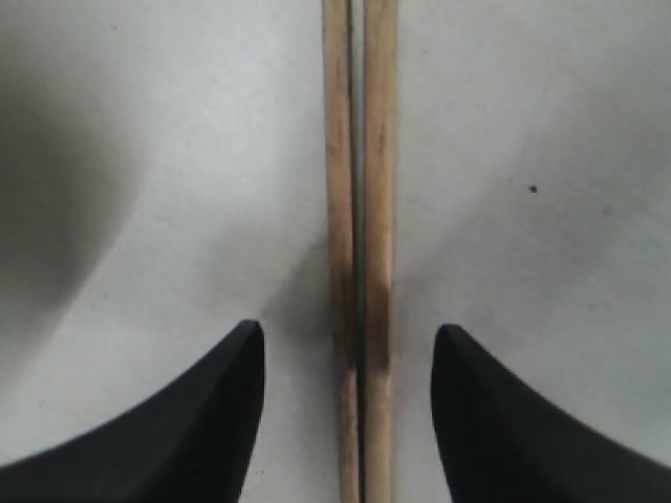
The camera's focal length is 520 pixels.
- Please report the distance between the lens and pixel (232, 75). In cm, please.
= 11.9
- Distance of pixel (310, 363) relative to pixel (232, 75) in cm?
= 7.4
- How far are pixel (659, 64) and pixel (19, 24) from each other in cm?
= 14.3
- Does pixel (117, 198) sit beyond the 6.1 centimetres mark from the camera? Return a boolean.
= True
